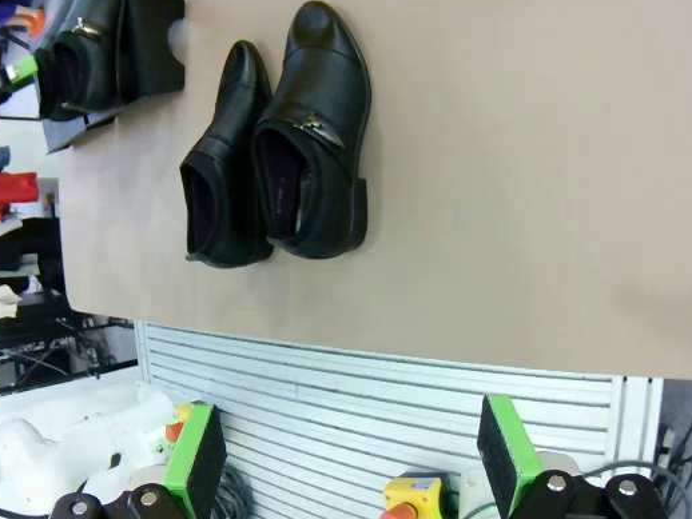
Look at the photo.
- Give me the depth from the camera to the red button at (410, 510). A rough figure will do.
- Its depth is about 55 cm.
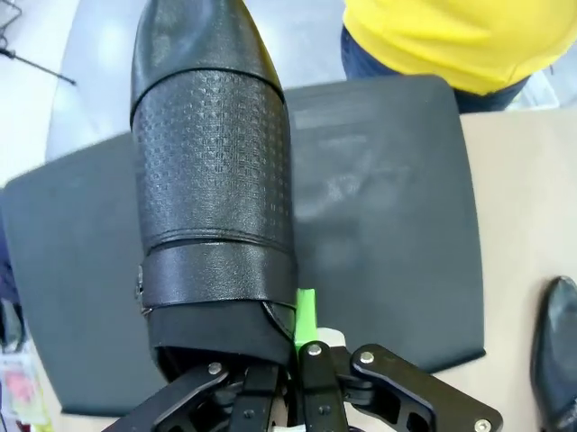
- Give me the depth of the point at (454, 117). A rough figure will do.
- Its depth is about 24 cm.
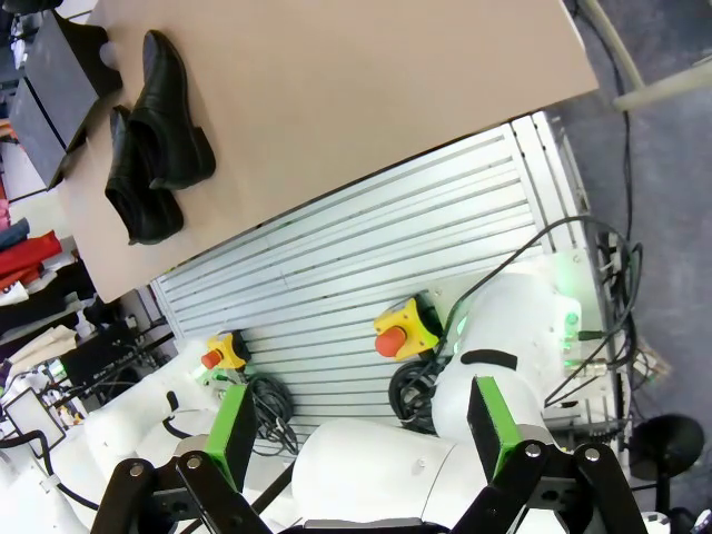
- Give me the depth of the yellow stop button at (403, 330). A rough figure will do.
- Its depth is about 60 cm.
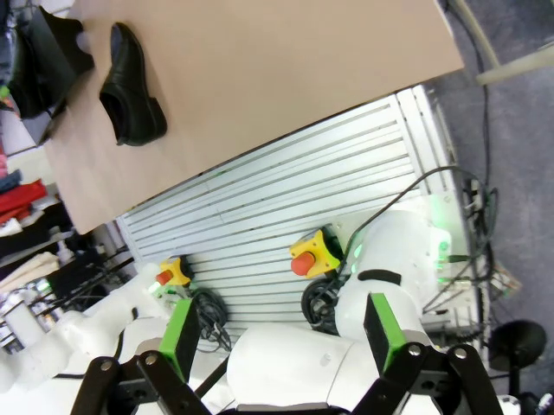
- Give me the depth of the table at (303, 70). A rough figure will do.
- Its depth is about 40 cm.
